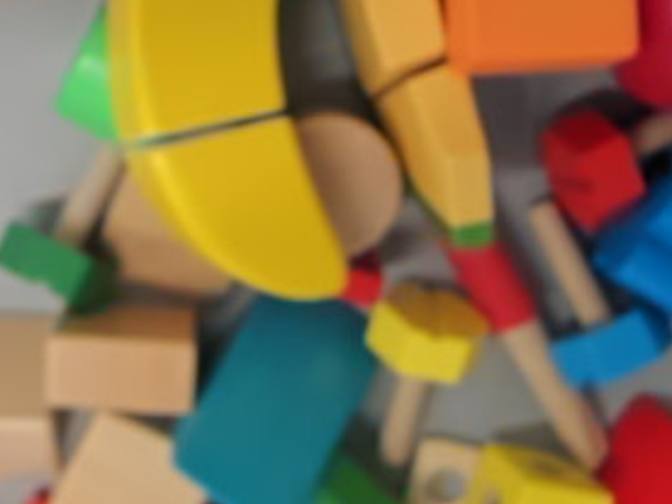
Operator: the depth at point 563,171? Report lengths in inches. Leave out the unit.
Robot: 15.3
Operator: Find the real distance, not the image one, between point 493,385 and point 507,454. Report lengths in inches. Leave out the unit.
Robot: 1.0
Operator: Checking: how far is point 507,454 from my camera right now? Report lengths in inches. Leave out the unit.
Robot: 16.2
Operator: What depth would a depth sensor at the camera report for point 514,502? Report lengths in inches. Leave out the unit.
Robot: 15.5
